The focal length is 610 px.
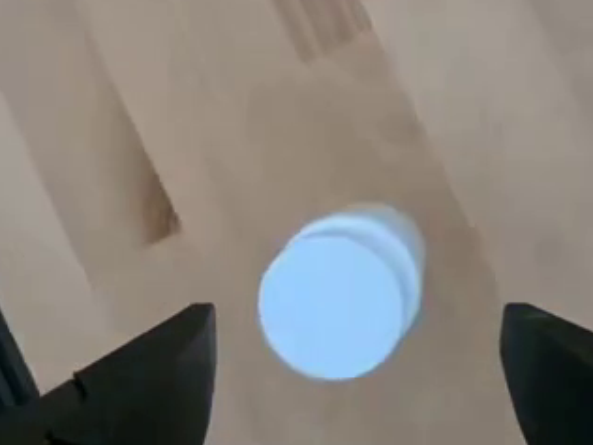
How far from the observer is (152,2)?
0.216 metres

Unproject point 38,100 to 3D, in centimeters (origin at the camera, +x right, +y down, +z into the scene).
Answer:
(-9.9, -4.7, 23.2)

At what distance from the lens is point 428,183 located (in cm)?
20.0

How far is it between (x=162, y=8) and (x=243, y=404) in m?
0.147

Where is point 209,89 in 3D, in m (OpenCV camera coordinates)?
(-0.031, -0.047, 0.215)

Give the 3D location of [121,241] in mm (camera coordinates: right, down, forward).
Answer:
(-67, 7, 230)

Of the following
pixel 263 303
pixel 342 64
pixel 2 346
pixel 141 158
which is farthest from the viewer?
pixel 2 346

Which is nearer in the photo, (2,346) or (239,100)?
(239,100)

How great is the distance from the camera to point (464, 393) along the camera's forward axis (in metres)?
0.205

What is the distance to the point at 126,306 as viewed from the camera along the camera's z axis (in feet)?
0.764

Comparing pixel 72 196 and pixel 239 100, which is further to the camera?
pixel 72 196

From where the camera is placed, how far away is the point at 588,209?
0.189 m

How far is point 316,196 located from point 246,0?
0.071 m

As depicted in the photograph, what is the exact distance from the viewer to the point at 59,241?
9.33 inches

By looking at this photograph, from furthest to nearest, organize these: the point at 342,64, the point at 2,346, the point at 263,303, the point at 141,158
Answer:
the point at 2,346
the point at 141,158
the point at 342,64
the point at 263,303

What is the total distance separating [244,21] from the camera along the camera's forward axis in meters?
0.209

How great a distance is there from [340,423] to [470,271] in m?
0.072

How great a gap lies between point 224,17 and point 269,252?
8.3cm

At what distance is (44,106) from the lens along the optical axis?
0.232 m

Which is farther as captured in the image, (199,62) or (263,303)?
(199,62)

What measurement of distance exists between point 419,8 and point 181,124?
0.091 meters

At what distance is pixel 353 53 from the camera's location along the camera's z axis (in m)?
0.201

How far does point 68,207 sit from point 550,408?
0.195 metres
